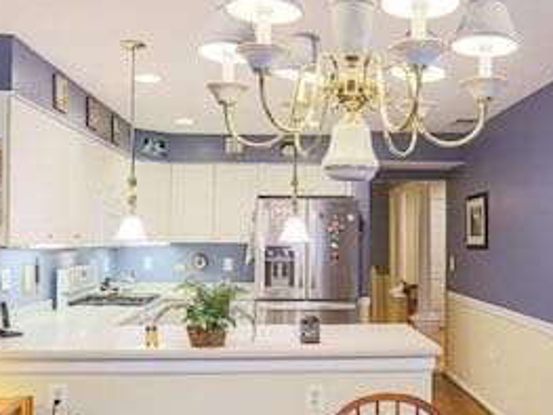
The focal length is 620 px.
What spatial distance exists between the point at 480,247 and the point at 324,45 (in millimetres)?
2817

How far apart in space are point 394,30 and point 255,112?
7.59 feet

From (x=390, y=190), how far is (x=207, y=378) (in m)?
6.39

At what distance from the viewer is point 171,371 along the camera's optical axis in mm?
3096

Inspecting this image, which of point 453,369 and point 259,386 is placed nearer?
point 259,386

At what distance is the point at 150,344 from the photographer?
125 inches

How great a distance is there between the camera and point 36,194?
3726 millimetres

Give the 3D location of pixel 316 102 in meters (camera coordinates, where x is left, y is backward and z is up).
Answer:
(-0.12, -1.75, 0.29)

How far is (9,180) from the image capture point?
133 inches

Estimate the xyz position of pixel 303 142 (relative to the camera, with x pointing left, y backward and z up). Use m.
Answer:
(-0.29, -6.11, 0.62)

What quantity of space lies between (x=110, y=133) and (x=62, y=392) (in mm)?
2632

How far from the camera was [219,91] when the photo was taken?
1.71 m

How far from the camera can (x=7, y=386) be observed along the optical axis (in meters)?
3.16

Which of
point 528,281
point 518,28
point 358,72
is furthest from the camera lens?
point 528,281

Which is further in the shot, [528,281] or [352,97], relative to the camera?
[528,281]

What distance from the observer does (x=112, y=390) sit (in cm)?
312

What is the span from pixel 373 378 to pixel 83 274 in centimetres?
304

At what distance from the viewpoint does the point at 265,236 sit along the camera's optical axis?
5742mm

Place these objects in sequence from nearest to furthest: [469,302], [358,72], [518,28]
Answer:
[358,72], [518,28], [469,302]

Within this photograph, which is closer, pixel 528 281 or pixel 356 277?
pixel 528 281

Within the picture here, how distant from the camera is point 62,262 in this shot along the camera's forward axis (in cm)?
502

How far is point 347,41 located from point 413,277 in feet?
23.6

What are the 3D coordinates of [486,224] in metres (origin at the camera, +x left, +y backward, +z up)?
(-1.82, -5.22, -0.15)
